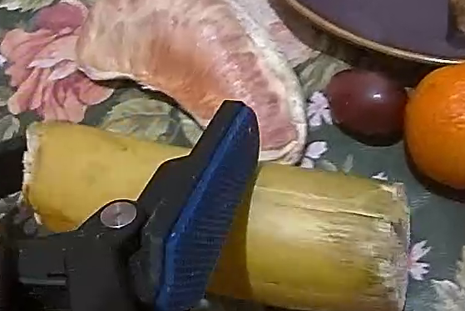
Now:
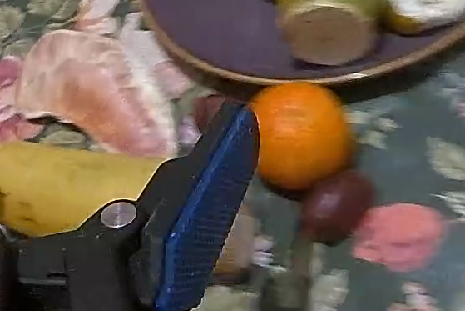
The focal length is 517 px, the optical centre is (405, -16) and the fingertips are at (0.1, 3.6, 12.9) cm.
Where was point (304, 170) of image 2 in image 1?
out of view
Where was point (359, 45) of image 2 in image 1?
out of view
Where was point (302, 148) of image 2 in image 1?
out of view
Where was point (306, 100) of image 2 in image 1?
out of view
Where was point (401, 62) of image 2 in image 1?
out of view
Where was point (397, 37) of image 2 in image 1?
out of view
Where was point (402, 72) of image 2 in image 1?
out of view
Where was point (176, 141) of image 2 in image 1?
[305, 123]
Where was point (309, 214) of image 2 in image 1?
out of view
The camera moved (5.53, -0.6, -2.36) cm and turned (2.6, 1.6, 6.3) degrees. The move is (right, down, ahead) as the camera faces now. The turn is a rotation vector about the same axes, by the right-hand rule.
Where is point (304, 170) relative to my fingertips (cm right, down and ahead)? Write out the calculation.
Match in image 1: out of view, so can't triangulate
Depth by eye ≈ 15.2 cm
Right of the camera ≈ -3.2 cm
Down from the camera ≈ 5.8 cm
Offset = (right, down, depth) - fingertips = (-3.2, 5.8, 15.2) - (0.1, 3.6, 12.9) = (-3.3, 2.2, 2.3) cm
Between the fingers? no
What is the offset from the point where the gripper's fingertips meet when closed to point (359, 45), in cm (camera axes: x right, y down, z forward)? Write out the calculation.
Match in image 1: out of view, so can't triangulate
Depth by eye ≈ 18.2 cm
Right of the camera = (x - centre x) * depth / focal length = (359 - 405) * 18.2 / 517 = -1.6 cm
Down from the camera = (y - centre y) * depth / focal length = (45 - (-16)) * 18.2 / 517 = 2.1 cm
Offset = (right, down, depth) - fingertips = (-1.6, 2.1, 18.2) - (0.1, 3.6, 12.9) = (-1.7, -1.5, 5.3) cm
Between the fingers? no
